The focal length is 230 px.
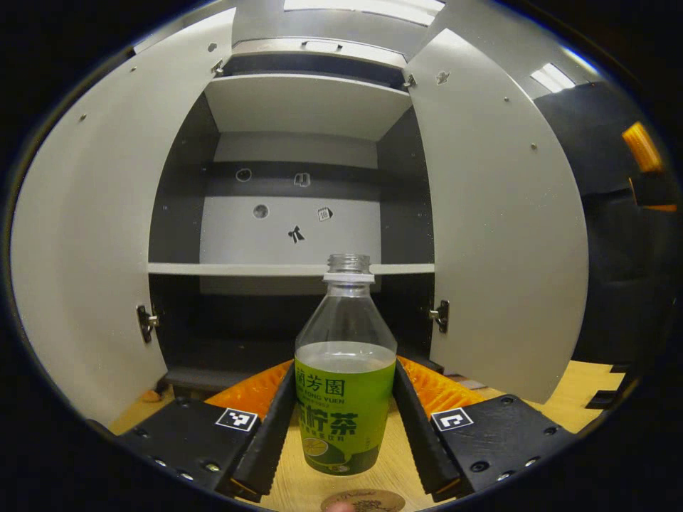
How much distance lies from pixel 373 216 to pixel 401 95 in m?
0.385

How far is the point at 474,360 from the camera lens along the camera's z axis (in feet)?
0.846

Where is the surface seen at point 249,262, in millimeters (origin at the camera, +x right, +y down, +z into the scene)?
(-233, 17, 542)

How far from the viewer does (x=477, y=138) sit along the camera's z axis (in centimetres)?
24.9

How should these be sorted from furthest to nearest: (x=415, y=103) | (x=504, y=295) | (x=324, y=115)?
(x=324, y=115) → (x=415, y=103) → (x=504, y=295)

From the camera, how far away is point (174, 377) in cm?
24.3

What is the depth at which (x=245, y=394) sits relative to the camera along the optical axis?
92 mm

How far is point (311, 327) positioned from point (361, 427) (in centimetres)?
7.7

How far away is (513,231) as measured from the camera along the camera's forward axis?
0.216 metres

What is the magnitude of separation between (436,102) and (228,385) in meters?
0.676

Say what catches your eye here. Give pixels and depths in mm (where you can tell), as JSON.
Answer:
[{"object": "round brown coaster", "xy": [363, 500]}, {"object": "back wall", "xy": [297, 221], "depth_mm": 571}, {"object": "clear bottle", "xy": [344, 377]}]

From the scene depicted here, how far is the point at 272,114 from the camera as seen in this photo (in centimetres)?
46.8

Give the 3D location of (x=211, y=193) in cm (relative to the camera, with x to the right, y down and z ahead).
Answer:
(-34.3, -18.7, 51.1)

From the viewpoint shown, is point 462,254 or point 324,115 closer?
point 462,254

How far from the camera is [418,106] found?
0.376 m

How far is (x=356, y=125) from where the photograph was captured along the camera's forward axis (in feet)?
1.768

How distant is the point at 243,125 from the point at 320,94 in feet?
0.800

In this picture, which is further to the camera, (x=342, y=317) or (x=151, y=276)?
(x=151, y=276)
